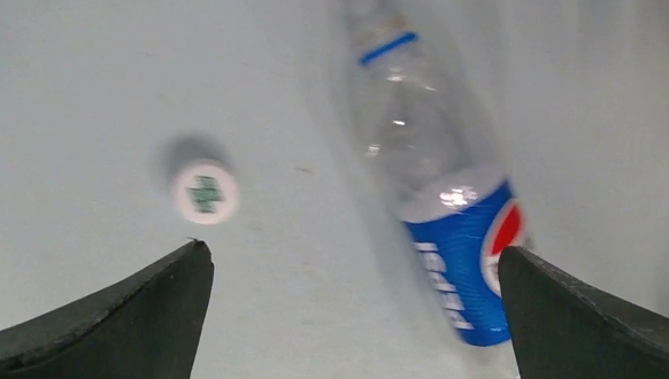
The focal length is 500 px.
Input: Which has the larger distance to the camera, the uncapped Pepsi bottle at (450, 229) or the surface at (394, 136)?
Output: surface at (394, 136)
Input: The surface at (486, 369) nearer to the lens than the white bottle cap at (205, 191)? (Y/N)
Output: N.
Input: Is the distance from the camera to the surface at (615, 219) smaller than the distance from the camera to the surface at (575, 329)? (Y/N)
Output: N.
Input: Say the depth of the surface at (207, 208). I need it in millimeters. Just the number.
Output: 236
